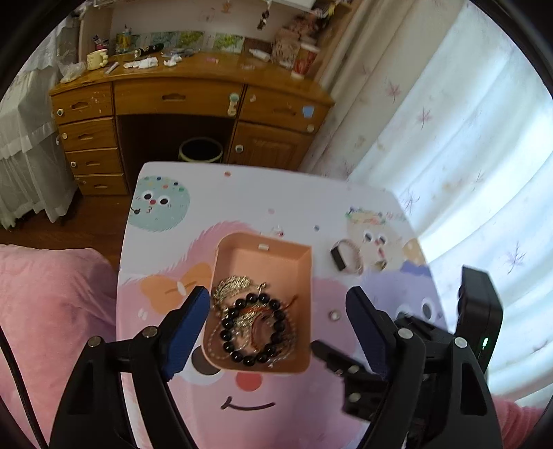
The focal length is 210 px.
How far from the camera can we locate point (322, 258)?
362 millimetres

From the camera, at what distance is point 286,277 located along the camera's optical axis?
1.044ft

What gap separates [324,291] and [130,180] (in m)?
1.047

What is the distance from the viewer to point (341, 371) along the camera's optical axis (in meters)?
0.136

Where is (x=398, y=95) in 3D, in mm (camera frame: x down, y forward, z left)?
(-387, 427, -345)

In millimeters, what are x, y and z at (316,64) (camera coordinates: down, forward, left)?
(-827, 776, -199)

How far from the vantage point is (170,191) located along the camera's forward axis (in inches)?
13.15

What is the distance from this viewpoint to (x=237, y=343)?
9.33 inches

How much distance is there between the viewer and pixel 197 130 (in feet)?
3.107

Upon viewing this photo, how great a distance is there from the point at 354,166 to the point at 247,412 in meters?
0.681

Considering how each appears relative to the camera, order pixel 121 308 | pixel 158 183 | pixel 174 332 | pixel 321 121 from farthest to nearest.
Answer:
pixel 321 121, pixel 158 183, pixel 121 308, pixel 174 332

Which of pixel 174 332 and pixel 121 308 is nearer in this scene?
pixel 174 332

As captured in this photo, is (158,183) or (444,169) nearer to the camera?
(158,183)

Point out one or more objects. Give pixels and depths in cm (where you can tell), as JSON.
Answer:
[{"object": "cluttered wooden desk", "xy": [187, 93], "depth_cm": 57.0}, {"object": "pink-strapped watch", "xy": [347, 257], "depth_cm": 38.0}, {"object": "pink open box", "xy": [294, 256], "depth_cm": 32.5}, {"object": "pink quilted bed", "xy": [52, 304]}, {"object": "small ring", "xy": [334, 314]}, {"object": "bin", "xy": [200, 150], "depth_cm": 103.2}]

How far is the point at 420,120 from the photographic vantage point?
413 millimetres

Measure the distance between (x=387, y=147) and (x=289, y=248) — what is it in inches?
17.42

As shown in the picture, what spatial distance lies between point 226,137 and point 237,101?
0.195m

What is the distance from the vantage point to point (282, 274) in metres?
0.319
